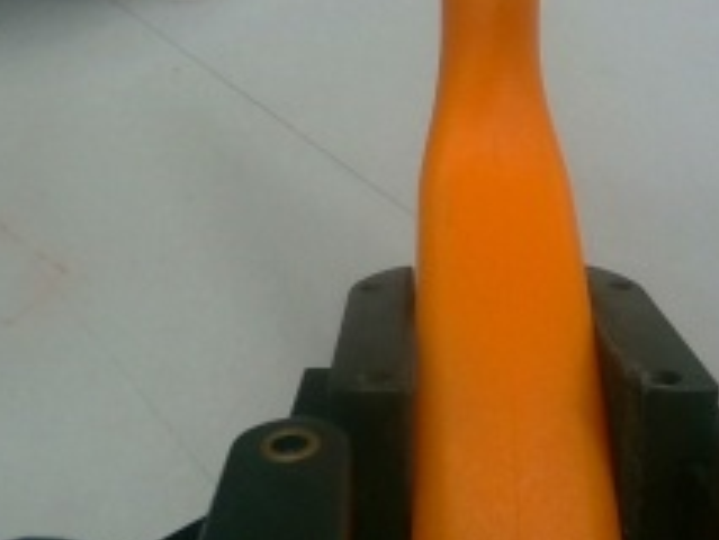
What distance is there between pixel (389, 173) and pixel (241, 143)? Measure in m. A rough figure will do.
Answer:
0.06
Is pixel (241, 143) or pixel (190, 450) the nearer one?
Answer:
pixel (190, 450)
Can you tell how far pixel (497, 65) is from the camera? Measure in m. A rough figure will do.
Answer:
0.12
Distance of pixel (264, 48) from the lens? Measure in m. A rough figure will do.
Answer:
0.29
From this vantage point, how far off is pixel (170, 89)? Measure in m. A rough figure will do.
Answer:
0.28
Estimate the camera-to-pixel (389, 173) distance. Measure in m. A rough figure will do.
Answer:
0.24
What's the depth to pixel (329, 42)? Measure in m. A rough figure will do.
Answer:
0.28
